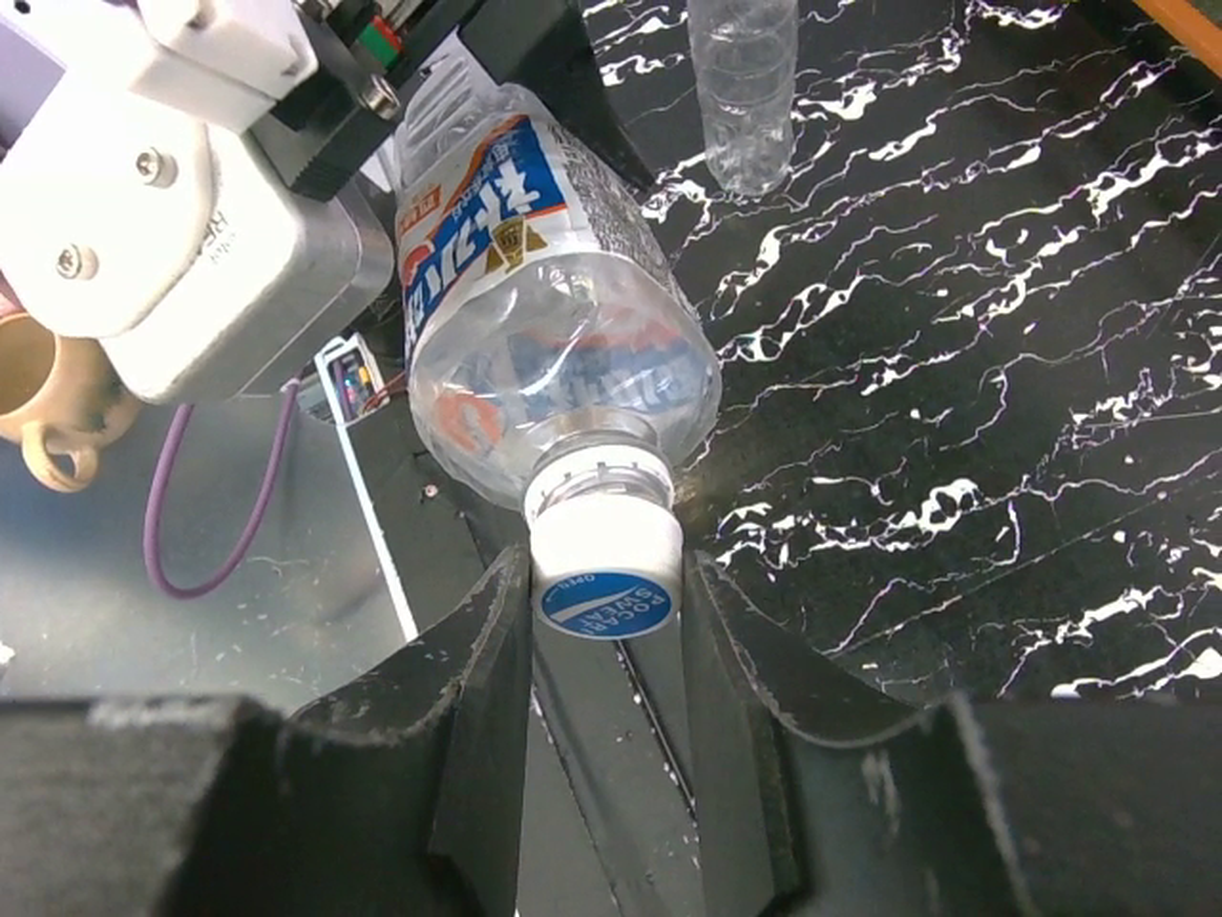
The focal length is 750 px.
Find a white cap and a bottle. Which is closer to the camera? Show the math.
White cap: pixel (604, 549), depth ≈ 13.1 cm
Bottle: pixel (745, 42), depth ≈ 42.5 cm
Depths: 13.1 < 42.5
Answer: white cap
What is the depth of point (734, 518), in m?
0.487
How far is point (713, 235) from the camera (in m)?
0.554
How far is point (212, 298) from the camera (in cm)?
10.6
